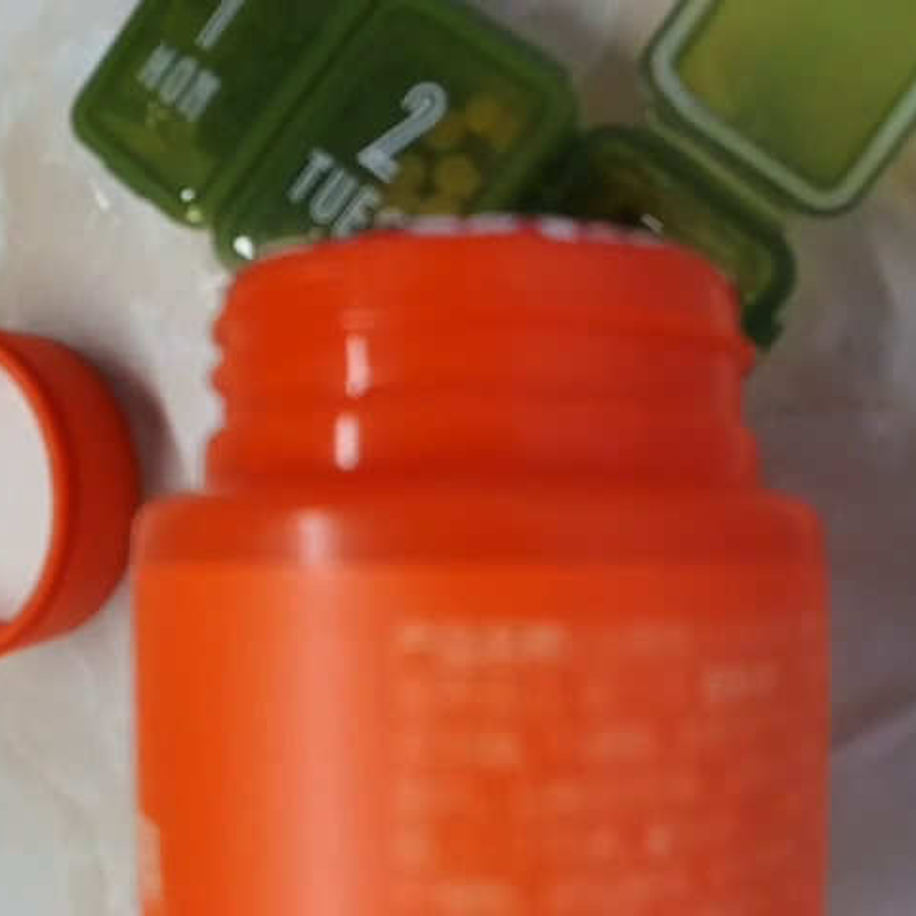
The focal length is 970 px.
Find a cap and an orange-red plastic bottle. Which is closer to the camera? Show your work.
Cap: pixel (94, 468), depth ≈ 13.5 cm
Orange-red plastic bottle: pixel (479, 609), depth ≈ 5.0 cm
Comparison: 5.0 < 13.5
Closer to the camera: orange-red plastic bottle
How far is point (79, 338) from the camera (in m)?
0.148
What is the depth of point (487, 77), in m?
0.103
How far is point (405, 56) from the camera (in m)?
0.106
